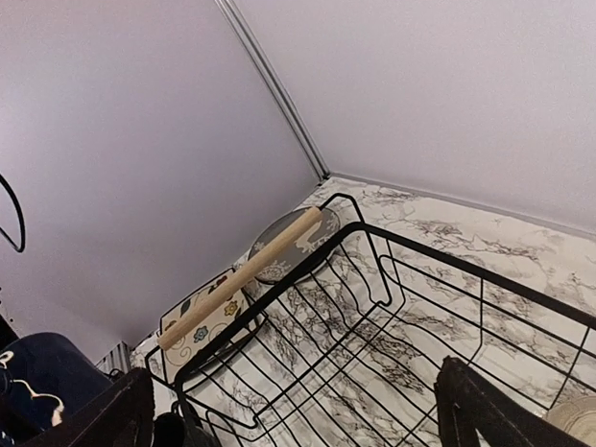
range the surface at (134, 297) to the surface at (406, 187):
704 mm
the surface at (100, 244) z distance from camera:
677 mm
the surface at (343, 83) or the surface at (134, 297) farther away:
the surface at (134, 297)
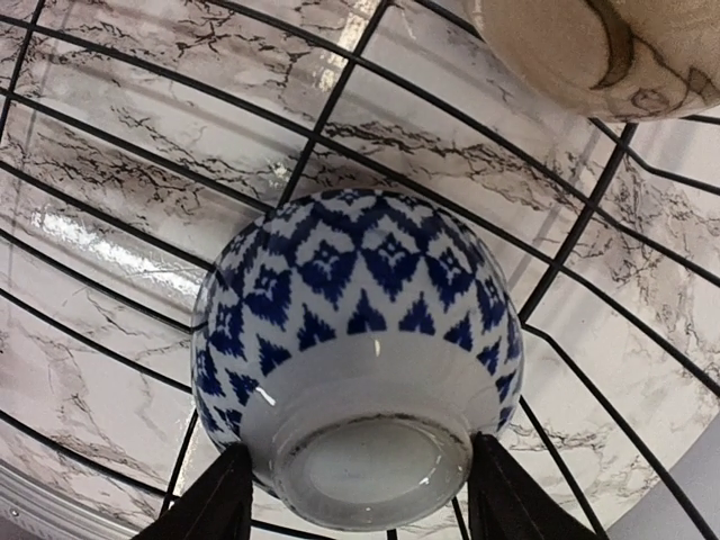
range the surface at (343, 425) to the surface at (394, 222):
50 mm
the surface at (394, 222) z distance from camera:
96 mm
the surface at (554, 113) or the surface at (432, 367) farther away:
the surface at (554, 113)
